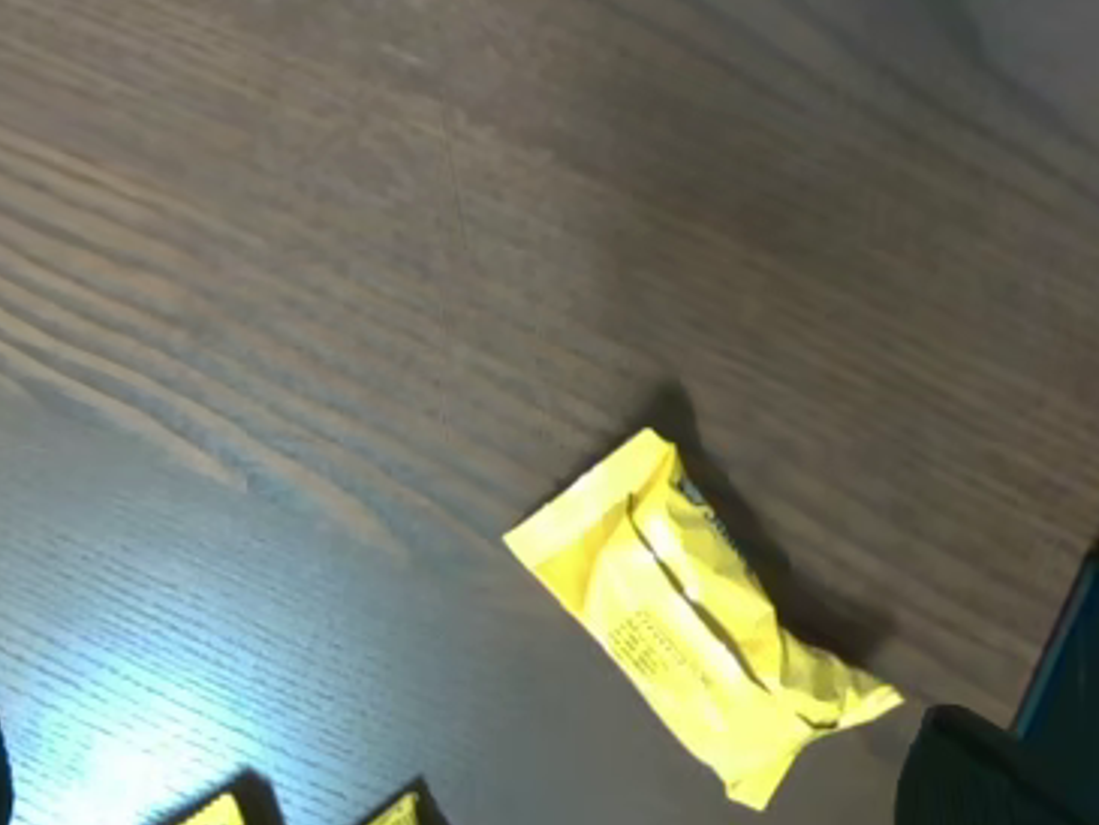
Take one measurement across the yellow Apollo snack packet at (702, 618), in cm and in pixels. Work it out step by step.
Real span ≈ 10.1 cm
Edges: (580, 481), (812, 742)
Span in the image = sqrt((812 - 580)^2 + (742 - 481)^2) = 349 px
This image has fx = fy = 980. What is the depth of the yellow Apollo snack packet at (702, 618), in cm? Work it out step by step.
Depth = focal length * real span / span in the image = 980 * 10.1 / 349 = 28.4 cm
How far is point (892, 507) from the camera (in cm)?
32.1
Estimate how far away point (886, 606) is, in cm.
32.0
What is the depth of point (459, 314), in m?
0.33
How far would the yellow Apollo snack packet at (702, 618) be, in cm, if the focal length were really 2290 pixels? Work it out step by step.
Depth = focal length * real span / span in the image = 2290 * 10.1 / 349 = 66.3 cm
